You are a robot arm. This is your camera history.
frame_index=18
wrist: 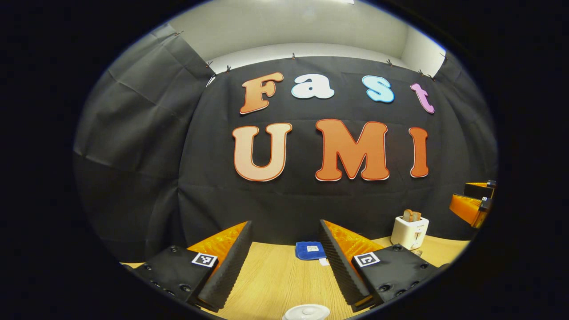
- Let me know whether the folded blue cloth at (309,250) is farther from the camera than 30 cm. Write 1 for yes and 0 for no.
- 1
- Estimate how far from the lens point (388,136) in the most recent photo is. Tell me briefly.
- Around 56.7 cm.
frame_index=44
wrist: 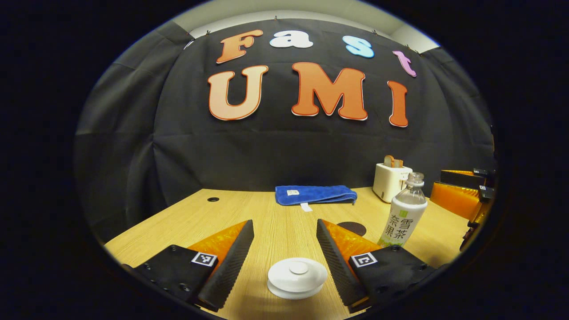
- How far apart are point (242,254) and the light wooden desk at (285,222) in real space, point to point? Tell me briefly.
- Around 34.4 cm, point to point.
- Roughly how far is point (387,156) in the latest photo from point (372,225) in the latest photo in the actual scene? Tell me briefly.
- Looks like 36.3 cm.
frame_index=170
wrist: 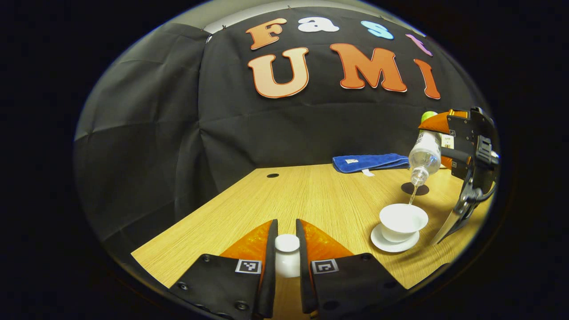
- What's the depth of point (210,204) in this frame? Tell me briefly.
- Around 37.6 cm.
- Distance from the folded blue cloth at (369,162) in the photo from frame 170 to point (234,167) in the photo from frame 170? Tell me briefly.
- Straight line: 69.1 cm.
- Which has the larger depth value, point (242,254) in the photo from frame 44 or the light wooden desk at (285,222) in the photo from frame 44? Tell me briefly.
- The light wooden desk at (285,222) in the photo from frame 44 is further.
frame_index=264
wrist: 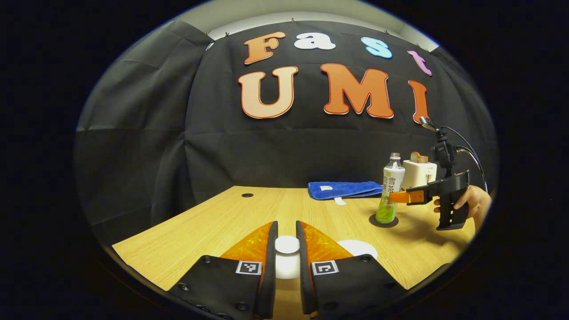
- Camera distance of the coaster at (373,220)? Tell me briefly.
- Close to 33.0 cm.
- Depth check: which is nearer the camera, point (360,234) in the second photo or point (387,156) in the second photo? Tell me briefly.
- Point (360,234) in the second photo is closest.
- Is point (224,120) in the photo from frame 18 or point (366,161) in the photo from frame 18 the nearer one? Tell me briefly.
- Point (366,161) in the photo from frame 18 is closest.
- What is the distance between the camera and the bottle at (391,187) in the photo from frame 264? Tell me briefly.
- Around 28.8 cm.
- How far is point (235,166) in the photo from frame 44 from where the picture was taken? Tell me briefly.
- Looks like 67.4 cm.
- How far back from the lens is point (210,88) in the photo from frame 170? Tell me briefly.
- About 59.2 cm.
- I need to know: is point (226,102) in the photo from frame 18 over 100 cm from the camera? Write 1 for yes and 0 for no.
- 0
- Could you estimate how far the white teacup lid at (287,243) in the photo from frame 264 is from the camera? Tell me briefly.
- Approximately 9.9 cm.
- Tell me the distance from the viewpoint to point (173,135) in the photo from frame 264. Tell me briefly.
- I'd say 54.5 cm.
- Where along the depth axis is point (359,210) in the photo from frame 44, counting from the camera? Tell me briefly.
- About 44.6 cm from the camera.
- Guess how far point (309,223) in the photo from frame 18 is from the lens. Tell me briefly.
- Close to 62.0 cm.
